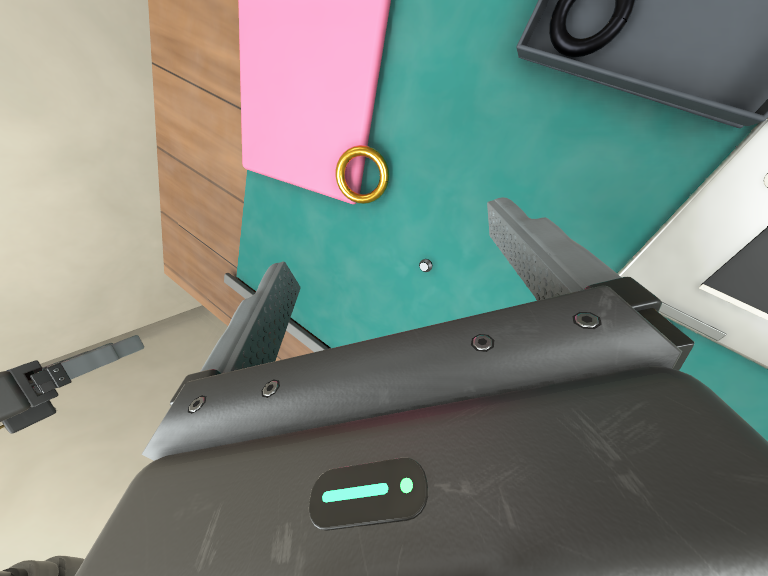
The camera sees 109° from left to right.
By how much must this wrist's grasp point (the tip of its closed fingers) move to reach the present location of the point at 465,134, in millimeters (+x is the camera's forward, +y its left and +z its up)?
(114, -78, 126)

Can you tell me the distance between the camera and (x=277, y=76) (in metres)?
0.324

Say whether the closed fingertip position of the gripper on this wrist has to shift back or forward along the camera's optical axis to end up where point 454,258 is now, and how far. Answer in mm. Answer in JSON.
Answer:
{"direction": "forward", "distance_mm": 157}

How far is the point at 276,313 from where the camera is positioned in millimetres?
131

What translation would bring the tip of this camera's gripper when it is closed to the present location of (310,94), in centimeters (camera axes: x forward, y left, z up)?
(16.0, 8.4, 19.7)

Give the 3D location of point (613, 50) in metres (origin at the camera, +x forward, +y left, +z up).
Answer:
(0.200, -0.167, 0.172)

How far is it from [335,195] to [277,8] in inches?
7.91

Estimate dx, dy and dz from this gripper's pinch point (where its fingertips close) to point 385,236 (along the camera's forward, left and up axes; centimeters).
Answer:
(18.9, -0.1, 4.2)

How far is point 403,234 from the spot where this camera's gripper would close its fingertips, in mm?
183

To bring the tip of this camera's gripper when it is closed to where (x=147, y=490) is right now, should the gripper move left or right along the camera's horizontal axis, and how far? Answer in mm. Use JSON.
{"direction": "left", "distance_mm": 47}

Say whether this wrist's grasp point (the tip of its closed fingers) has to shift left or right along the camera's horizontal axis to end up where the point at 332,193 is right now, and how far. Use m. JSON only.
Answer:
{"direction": "left", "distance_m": 0.064}

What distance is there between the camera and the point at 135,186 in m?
1.229

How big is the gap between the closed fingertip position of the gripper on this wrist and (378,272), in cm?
21.0

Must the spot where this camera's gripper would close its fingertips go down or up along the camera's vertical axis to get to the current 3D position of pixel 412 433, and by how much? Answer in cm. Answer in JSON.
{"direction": "down", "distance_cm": 4.7}

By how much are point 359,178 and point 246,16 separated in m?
0.228

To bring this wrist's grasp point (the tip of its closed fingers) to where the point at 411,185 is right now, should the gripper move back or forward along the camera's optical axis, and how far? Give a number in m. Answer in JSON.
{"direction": "forward", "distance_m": 0.154}

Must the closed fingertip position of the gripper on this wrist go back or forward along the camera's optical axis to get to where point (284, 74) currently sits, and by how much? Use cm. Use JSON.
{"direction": "forward", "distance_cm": 16.8}

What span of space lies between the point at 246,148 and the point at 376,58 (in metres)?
0.217

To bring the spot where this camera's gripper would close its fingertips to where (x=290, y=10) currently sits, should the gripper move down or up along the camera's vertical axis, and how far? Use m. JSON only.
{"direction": "up", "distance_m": 0.273}

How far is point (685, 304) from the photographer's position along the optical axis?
0.737 ft
